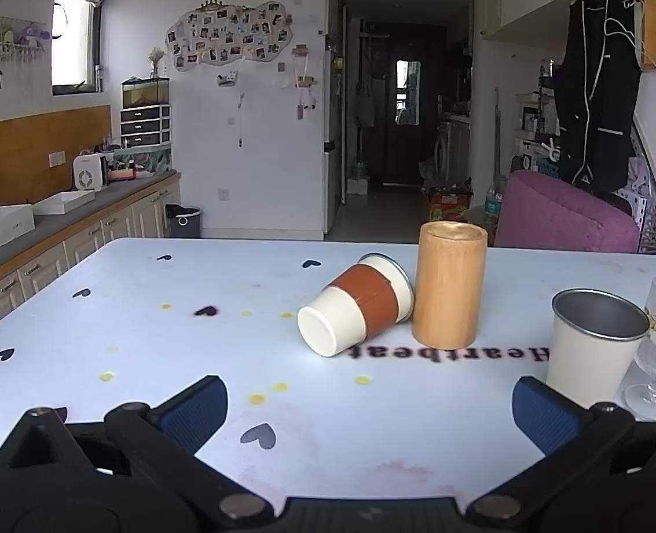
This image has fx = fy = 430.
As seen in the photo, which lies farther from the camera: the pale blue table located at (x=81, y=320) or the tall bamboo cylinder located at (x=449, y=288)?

The pale blue table.

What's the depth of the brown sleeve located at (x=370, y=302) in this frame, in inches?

Approximately 16.6 in.

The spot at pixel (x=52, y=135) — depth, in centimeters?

Approximately 225.5 cm.

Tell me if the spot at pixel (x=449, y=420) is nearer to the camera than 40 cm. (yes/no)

Yes.

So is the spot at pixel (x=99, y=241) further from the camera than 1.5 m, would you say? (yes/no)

Yes.

